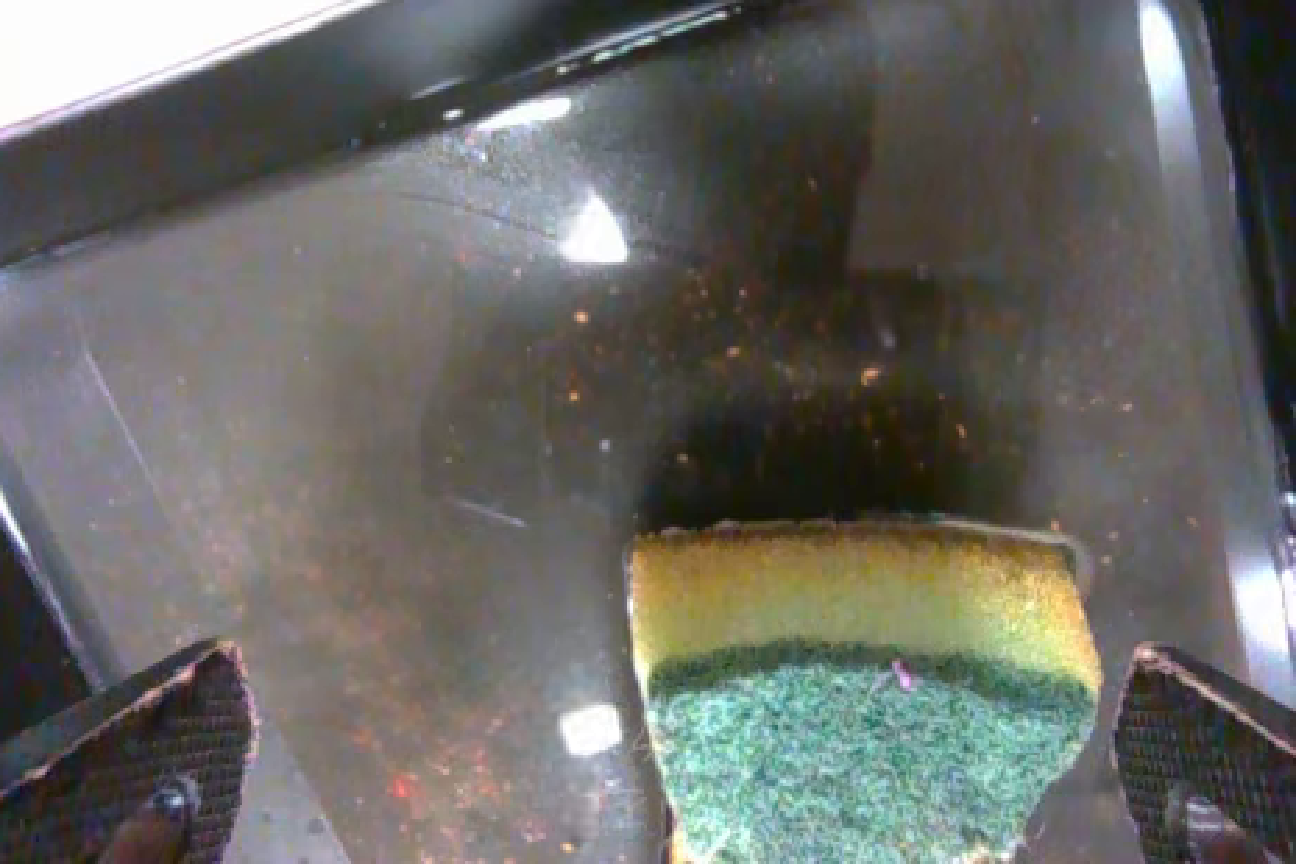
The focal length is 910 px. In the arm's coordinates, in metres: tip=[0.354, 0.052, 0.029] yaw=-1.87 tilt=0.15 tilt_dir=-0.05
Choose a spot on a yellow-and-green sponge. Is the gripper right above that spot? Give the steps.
Yellow-and-green sponge: pixel (870, 681)
Where the gripper would land: (686, 588)
Gap right in the image ≈ 0.022 m
Gap up in the image ≈ -0.005 m
Image right, in the arm's axes = (cos(yaw), sin(yaw)) = (cos(-1.87), sin(-1.87)) = (-0.295, -0.956)
Image up, in the arm's axes = (-sin(yaw), cos(yaw)) = (0.956, -0.295)
Move = gap right × image right + gap up × image up = 0.022 × (-0.295, -0.956) + (-0.005) × (0.956, -0.295) = (-0.011, -0.020) m
Goal = tip + move = (0.354, 0.052) + (-0.011, -0.020) = (0.343, 0.032) m
Length of the move = √((-0.011)² + (-0.020)²) = 0.023 m
Lined up (within 0.02 m)? 0.023 ≥ 0.02, so no
